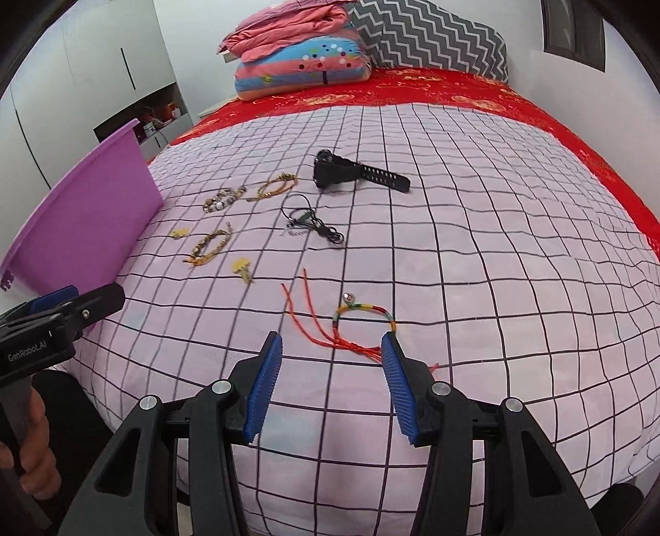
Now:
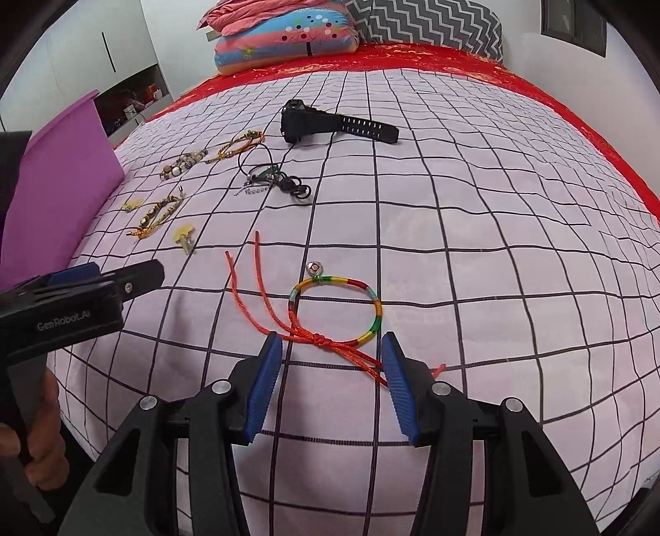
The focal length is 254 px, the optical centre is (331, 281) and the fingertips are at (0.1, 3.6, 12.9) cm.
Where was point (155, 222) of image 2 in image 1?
[209, 253]
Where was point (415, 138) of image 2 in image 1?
[423, 186]
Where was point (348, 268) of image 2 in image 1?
[372, 298]
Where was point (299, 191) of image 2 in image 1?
[335, 237]
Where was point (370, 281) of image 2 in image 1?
[388, 307]
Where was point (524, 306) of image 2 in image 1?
[497, 324]
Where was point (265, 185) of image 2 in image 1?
[304, 228]
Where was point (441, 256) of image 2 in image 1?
[438, 288]
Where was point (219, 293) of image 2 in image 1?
[279, 314]
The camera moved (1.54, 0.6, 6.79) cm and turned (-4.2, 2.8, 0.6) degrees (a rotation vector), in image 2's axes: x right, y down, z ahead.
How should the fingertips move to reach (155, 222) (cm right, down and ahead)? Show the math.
Same point in image 1: (209, 253)
Lens distortion: too large to triangulate
Depth by eye ≈ 21.2 cm
Right of the camera ≈ -18.3 cm
Down from the camera ≈ -6.1 cm
Offset = (right, down, depth) − fingertips = (-18.3, -6.1, 21.2) − (0.1, 3.6, 12.9) = (-18.4, -9.7, 8.3) cm
Would closing now pinch that exact spot? no
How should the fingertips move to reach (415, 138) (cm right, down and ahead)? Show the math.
Same point in image 1: (423, 186)
Lens distortion: too large to triangulate
Depth by eye ≈ 24.0 cm
Right of the camera ≈ 9.3 cm
Down from the camera ≈ -15.9 cm
Offset = (right, down, depth) − fingertips = (9.3, -15.9, 24.0) − (0.1, 3.6, 12.9) = (9.2, -19.5, 11.1) cm
Would closing now pinch that exact spot? no
